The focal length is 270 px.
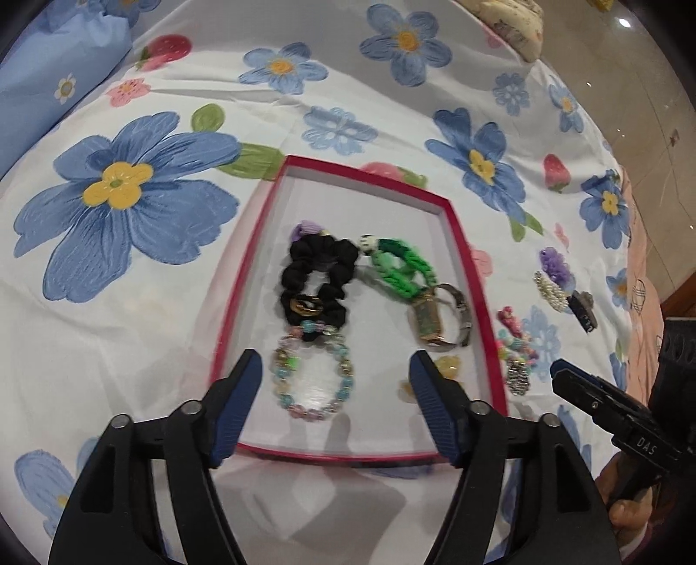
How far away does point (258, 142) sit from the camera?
29.3 centimetres

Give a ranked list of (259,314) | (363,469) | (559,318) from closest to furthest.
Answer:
(363,469) < (259,314) < (559,318)

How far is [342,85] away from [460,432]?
19.11 inches

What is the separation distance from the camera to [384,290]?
235 millimetres

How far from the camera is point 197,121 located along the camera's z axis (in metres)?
0.271

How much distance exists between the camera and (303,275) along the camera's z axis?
202 mm

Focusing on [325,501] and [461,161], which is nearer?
[325,501]

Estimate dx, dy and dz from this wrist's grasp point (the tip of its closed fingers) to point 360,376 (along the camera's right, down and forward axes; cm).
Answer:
(1.8, 3.0, 5.4)

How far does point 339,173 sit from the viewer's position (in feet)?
0.965

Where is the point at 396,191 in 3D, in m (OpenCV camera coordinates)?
(0.074, -0.115, 0.309)

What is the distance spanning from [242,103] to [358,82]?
0.207 metres

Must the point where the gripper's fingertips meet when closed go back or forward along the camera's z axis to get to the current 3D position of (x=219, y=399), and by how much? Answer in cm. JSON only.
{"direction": "back", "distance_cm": 4.8}

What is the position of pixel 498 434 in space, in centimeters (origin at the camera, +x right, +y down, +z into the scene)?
(4.6, 4.2, 5.7)

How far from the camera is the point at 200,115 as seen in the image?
0.278m

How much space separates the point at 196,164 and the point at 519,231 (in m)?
0.495

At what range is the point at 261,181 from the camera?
0.263 meters

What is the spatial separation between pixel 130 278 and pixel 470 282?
0.307 m

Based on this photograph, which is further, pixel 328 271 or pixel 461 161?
pixel 461 161

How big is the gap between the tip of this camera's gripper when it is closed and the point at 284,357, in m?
0.053

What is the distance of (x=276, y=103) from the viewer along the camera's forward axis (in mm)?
326

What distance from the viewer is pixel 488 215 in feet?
1.202

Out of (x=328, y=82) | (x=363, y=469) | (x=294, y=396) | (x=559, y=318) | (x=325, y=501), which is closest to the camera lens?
(x=325, y=501)

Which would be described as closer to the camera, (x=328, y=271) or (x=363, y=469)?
(x=363, y=469)

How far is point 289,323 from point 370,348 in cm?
6.4

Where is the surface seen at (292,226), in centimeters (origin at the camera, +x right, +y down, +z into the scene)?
(-4.1, -5.6, 24.6)

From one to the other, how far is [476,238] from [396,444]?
0.923 feet

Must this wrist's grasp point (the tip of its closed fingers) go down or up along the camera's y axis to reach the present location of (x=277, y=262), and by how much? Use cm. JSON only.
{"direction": "up", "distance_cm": 5.4}
